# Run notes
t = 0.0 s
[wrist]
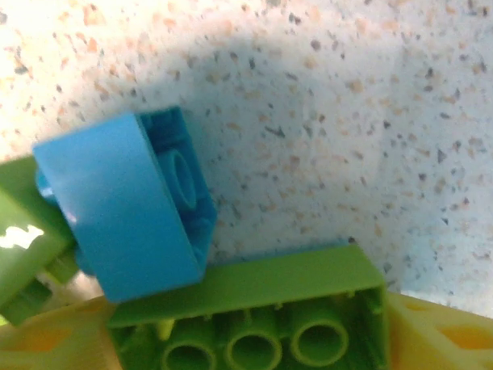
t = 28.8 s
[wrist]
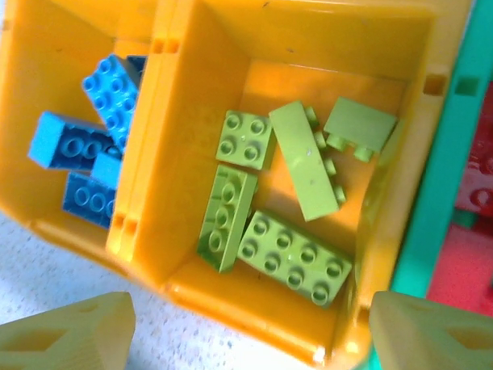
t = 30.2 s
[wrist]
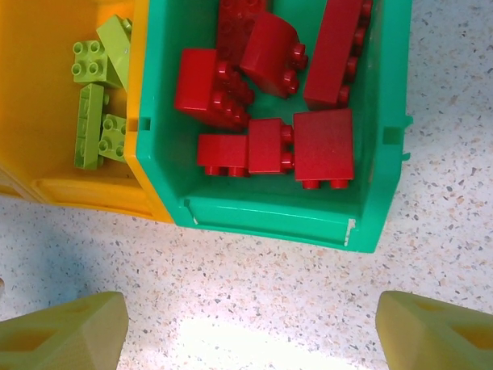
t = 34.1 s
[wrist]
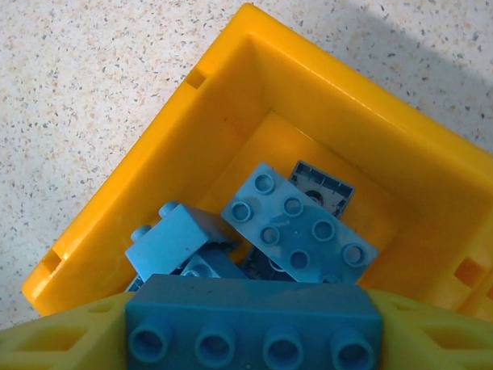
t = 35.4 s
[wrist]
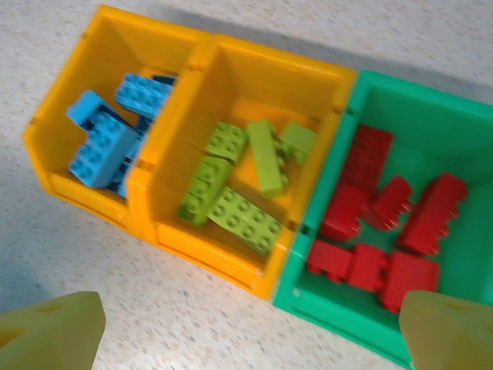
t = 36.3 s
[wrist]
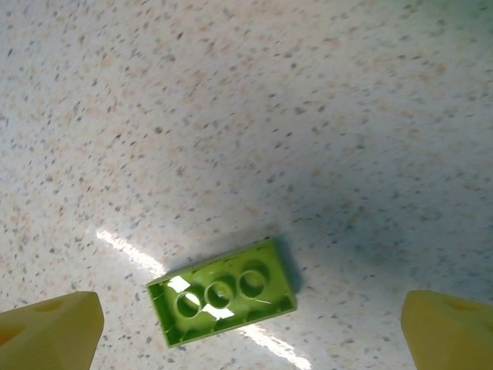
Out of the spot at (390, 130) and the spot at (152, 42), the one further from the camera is the spot at (152, 42).
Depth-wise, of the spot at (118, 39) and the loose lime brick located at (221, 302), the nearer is the loose lime brick located at (221, 302).
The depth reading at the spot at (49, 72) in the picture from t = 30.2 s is 23 cm.
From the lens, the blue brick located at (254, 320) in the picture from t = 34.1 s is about 7 cm away.
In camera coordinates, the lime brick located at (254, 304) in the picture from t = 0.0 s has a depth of 7 cm.
